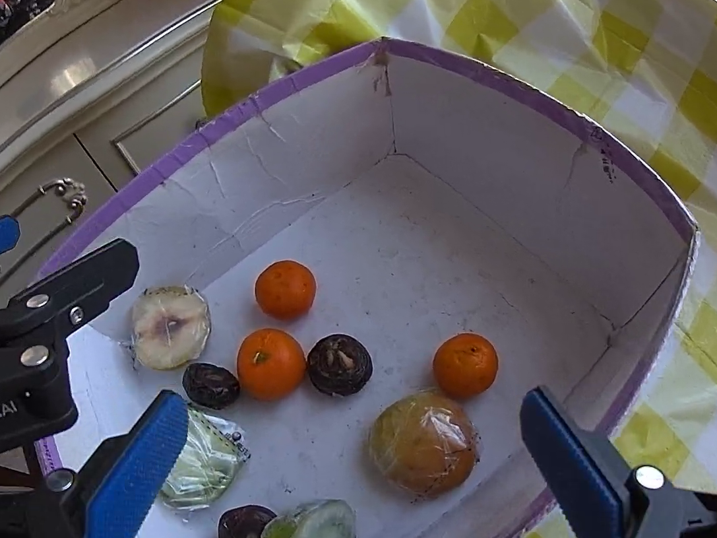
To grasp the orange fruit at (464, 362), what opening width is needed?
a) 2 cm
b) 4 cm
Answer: b
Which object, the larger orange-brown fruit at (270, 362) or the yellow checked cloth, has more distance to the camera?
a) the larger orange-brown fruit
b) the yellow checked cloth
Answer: b
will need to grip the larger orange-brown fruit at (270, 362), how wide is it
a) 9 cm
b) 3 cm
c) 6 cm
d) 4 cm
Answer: d
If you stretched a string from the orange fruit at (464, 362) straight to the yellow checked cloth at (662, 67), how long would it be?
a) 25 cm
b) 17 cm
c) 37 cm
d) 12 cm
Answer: c
